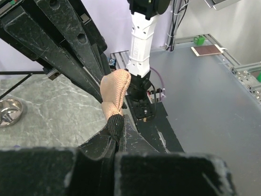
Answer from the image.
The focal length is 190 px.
<question>i need the depth for point (212, 52)
[cm]</question>
<answer>91.7 centimetres.</answer>
<question>i need the depth for point (186, 15)
[cm]</question>
<answer>95.2 centimetres.</answer>
<question>i need the depth for point (97, 52)
[cm]</question>
<answer>18.5 centimetres.</answer>
<question>i need the depth for point (3, 79)
[cm]</question>
<answer>77.1 centimetres.</answer>
<question>i need the depth for point (91, 65)
[cm]</question>
<answer>16.6 centimetres.</answer>
<question>i need the depth for point (36, 93)
[cm]</question>
<answer>72.6 centimetres.</answer>
<question>What's the z-distance of point (147, 11) from the camera? [cm]</question>
<answer>42.7 centimetres.</answer>
